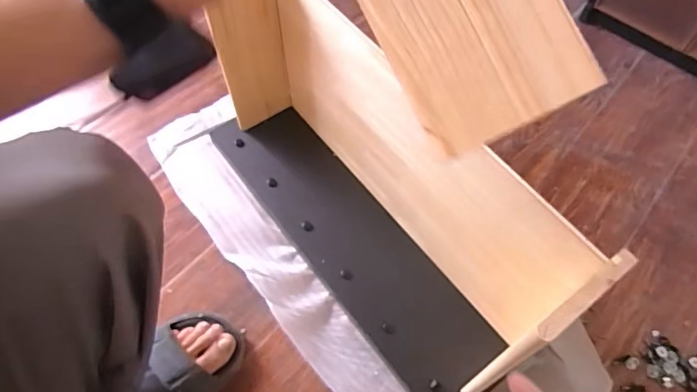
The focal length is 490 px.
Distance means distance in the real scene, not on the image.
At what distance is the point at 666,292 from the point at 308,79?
62.5cm

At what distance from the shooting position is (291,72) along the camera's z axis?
75.6 centimetres

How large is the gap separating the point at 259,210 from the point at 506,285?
1.303 ft

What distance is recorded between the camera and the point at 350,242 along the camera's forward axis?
2.363 ft

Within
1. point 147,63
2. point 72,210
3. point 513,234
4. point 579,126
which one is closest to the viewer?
point 72,210

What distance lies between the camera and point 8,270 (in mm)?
284

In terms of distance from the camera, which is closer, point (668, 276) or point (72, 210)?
point (72, 210)

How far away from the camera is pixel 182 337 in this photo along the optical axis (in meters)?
0.649

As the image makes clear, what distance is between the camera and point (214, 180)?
0.804m

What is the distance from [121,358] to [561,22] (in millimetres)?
367

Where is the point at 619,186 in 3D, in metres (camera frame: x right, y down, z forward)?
(0.460, -0.015, 0.799)

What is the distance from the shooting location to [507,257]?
533mm

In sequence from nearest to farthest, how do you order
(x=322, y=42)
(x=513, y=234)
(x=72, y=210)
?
1. (x=72, y=210)
2. (x=513, y=234)
3. (x=322, y=42)

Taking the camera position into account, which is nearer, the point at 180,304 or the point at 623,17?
the point at 180,304

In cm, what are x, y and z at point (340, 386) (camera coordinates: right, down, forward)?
(-0.9, 25.2, 65.8)

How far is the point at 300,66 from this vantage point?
71.4 centimetres

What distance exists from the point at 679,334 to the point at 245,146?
2.343 ft

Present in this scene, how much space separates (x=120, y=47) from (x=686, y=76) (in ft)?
3.276

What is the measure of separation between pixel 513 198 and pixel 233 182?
1.571ft

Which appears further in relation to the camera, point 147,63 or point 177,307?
point 177,307

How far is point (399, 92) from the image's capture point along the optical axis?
0.540 metres

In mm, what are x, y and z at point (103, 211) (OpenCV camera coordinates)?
(-139, 8, 293)

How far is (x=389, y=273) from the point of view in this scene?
69.0 centimetres
